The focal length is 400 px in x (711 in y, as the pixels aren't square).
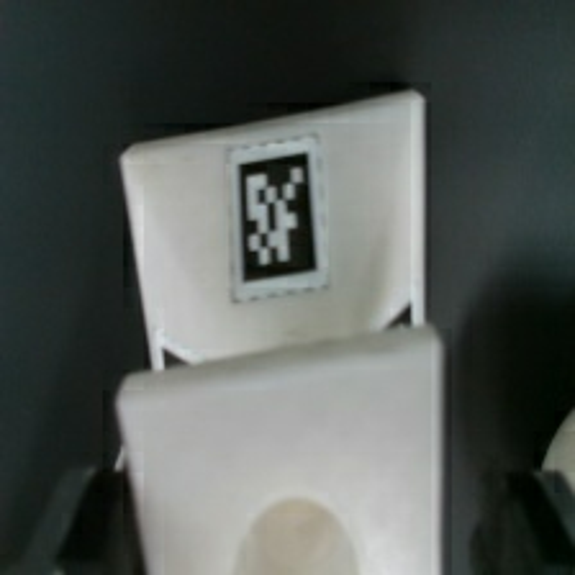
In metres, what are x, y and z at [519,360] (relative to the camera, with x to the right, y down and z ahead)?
(0.080, 0.015, 0.144)

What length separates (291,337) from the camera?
0.374 feet

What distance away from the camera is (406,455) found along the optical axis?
0.08 m

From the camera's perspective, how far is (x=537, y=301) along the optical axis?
5.49 inches

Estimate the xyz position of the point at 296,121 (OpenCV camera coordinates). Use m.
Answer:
(0.001, -0.026, 0.115)

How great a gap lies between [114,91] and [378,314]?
3.46 inches

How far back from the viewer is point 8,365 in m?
0.14

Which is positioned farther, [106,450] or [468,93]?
[106,450]

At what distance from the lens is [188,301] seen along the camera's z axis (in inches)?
4.59

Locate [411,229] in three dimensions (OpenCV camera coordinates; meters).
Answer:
(0.035, -0.009, 0.117)

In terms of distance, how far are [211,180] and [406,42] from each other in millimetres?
63

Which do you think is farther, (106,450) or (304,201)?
(106,450)

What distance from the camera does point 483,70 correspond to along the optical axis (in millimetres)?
125

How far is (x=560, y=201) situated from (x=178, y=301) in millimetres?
123

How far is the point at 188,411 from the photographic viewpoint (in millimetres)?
74

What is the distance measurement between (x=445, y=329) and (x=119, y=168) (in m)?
0.11

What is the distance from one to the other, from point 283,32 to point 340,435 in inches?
2.95

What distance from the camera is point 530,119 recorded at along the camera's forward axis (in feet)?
0.42

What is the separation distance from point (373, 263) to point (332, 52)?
0.126 ft

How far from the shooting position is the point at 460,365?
0.471ft

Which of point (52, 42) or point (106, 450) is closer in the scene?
point (52, 42)
